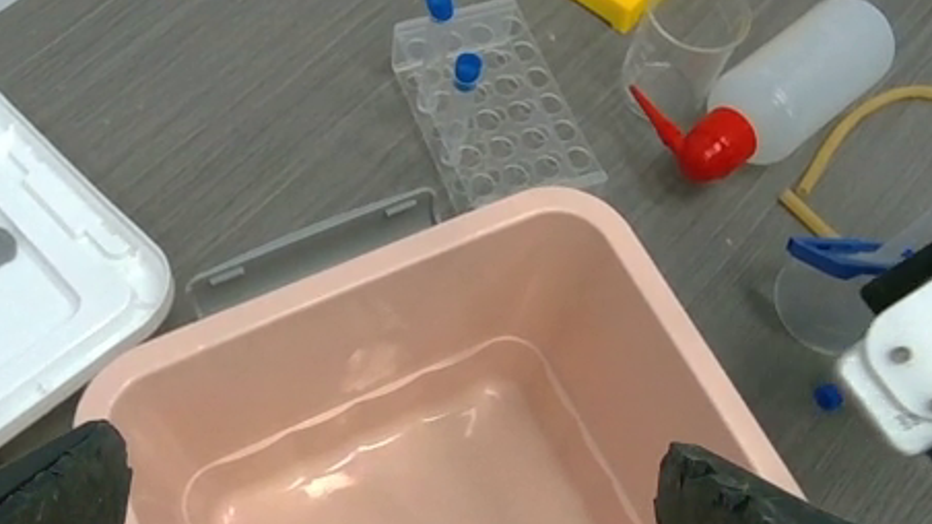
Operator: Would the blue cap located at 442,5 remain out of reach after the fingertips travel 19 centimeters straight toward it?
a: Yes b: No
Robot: a: Yes
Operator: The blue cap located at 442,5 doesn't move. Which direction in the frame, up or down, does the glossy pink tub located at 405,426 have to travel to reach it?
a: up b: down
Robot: a: up
